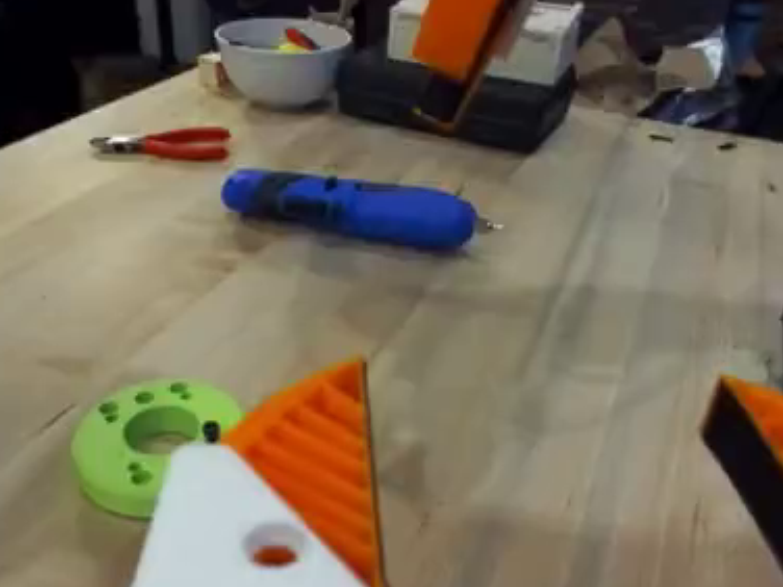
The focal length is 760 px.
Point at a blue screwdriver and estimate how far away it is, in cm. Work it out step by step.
Location: (415, 217)
Edges: (223, 186), (491, 229)
Apparent size = √((491 − 223)² + (229 − 186)²) = 271 px
True size ≈ 22.6 cm
Depth = focal length × true size / apparent size = 760 × 22.6 / 271 = 63.4 cm
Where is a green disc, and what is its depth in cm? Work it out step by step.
Location: (150, 417)
Edges: (88, 497), (196, 381)
Apparent size = √((196 − 88)² + (497 − 381)²) = 158 px
True size ≈ 8.7 cm
Depth = focal length × true size / apparent size = 760 × 8.7 / 158 = 41.8 cm
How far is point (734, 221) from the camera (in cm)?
68.5
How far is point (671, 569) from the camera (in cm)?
36.1
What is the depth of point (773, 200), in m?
0.730
